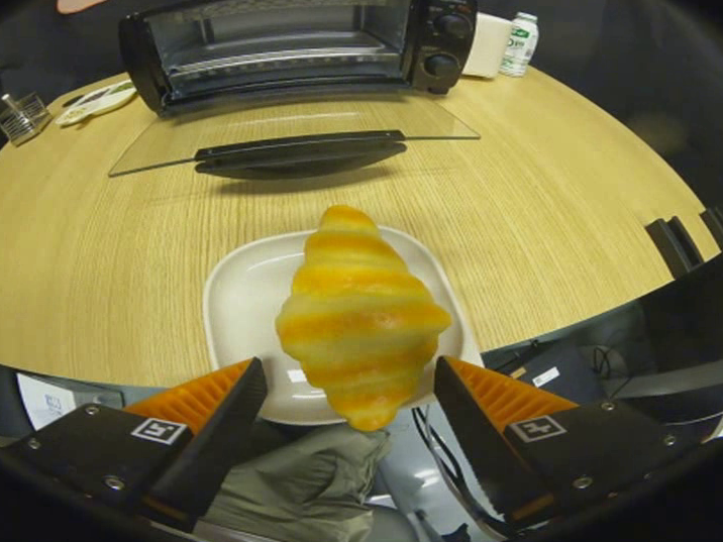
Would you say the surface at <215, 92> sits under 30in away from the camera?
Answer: yes
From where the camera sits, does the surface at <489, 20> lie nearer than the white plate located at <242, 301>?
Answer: no
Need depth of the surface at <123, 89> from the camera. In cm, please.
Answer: Close to 39.8cm.
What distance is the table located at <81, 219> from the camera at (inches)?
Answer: Approximately 8.7in.
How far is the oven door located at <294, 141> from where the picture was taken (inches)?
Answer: 7.9in or so.
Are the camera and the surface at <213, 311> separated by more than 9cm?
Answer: yes
